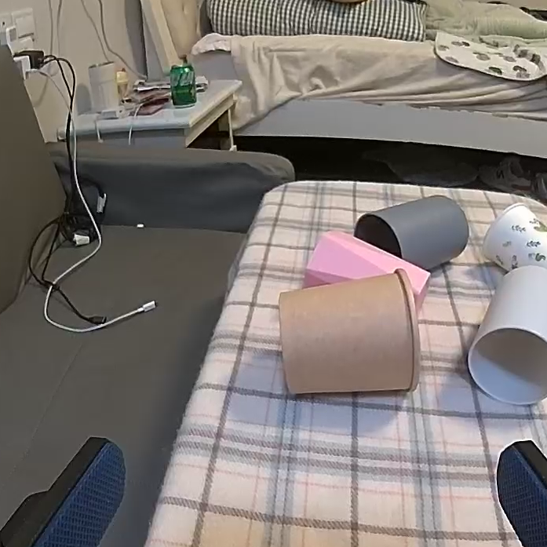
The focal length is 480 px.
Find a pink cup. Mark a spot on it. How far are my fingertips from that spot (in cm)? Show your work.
Where the fingertips would meet: pixel (309, 435), depth ≈ 13.1 cm
Pink cup: pixel (363, 264), depth ≈ 38.8 cm
Ahead = object depth - fingertip depth = 38.8 - 13.1 = 25.7 cm
Right of the fingertips ≈ 4.4 cm
Down from the fingertips ≈ -7.1 cm
Straight-line distance = √(ahead² + right² + down²) = √(25.7² + 4.4² + (-7.1)²) = 27.0 cm
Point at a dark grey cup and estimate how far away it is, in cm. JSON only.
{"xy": [414, 230], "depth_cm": 43.0}
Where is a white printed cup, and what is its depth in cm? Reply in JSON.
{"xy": [530, 240], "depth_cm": 42.9}
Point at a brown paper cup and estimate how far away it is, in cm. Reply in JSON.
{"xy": [349, 334], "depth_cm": 30.8}
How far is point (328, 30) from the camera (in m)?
1.510
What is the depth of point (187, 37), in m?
1.502
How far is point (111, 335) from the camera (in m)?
0.703
